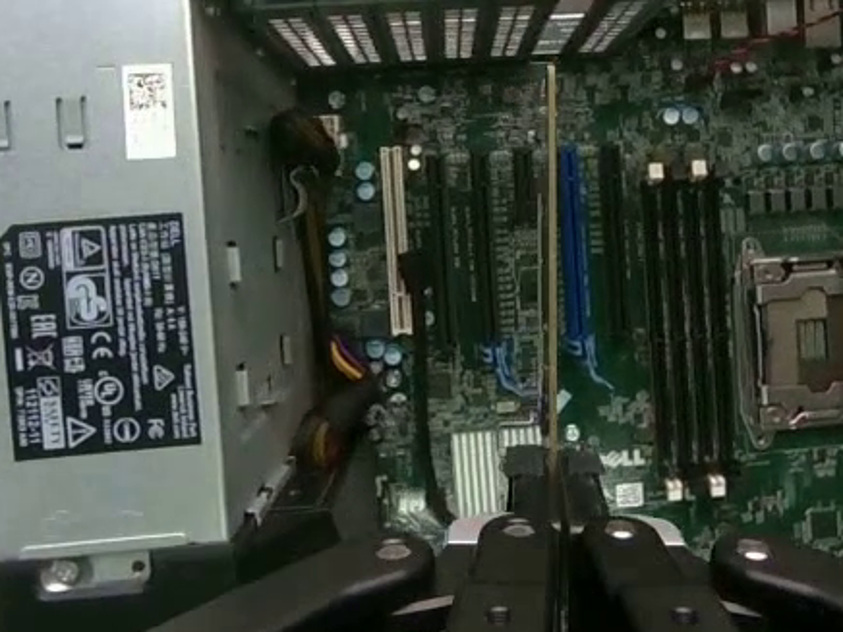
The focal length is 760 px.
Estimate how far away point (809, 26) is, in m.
0.32
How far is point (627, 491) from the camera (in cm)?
36.7
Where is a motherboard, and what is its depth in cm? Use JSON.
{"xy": [766, 169], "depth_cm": 37.4}
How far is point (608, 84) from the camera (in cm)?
36.9
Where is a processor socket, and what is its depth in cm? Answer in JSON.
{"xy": [813, 329], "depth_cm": 37.4}
